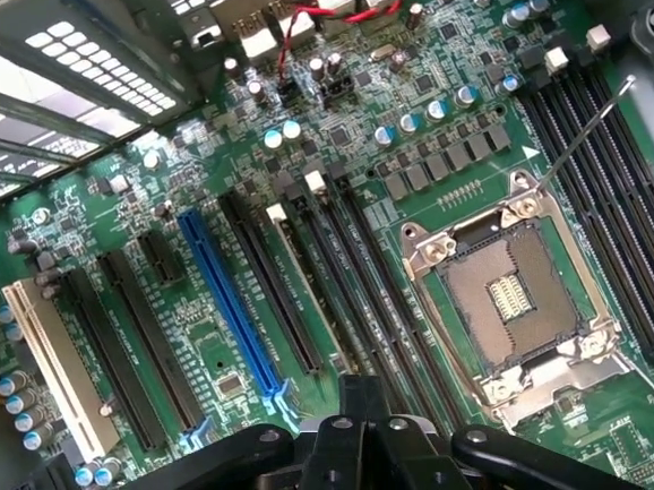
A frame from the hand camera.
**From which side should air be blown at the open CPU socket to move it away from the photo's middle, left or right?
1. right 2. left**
2. left

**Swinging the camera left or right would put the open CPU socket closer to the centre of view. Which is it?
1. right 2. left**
1. right

